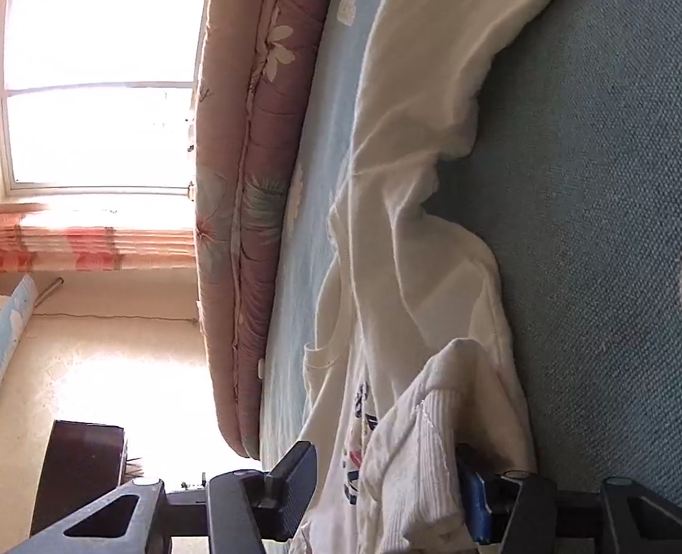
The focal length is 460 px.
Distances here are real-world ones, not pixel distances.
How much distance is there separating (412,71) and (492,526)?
0.556 feet

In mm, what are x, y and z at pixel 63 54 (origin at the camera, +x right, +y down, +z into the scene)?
(-1613, -1354, 2099)

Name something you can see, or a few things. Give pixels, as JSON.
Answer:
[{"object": "bright window", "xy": [95, 84]}]

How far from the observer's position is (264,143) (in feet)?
2.95

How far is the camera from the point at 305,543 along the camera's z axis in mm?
445

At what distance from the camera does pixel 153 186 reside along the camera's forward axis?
2752 millimetres

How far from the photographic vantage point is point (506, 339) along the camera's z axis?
0.14 metres

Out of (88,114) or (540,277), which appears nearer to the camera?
(540,277)

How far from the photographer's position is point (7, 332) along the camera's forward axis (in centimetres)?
220.4

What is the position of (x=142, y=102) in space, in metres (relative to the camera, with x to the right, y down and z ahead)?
(-1.164, -1.050, 2.401)

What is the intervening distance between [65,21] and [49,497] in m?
2.46

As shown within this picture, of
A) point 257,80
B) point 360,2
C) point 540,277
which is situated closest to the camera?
point 540,277

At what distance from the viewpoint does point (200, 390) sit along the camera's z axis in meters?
2.44

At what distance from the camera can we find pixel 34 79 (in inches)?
84.68

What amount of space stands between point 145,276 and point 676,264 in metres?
3.18

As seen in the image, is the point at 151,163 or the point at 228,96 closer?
the point at 228,96

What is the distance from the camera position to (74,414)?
2118 mm

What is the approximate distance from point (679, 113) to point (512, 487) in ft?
0.32
